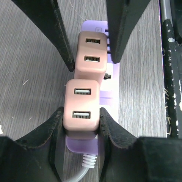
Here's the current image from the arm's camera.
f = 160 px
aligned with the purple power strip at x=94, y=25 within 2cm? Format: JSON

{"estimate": false}

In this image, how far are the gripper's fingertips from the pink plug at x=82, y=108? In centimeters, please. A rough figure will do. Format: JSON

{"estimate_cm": 3}

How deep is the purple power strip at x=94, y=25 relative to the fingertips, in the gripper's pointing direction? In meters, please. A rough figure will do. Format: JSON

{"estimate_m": 0.11}

